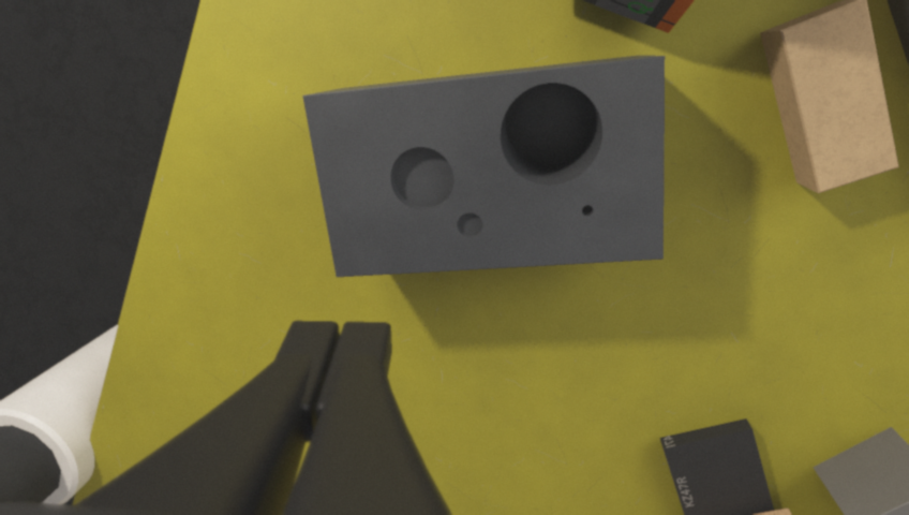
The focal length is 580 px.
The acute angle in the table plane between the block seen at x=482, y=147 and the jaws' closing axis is 7°.
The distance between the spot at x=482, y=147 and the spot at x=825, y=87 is 16 cm.
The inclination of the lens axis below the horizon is 69°.
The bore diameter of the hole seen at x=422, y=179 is 3 cm.
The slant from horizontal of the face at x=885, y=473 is 90°.
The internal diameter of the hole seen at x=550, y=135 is 5 cm.
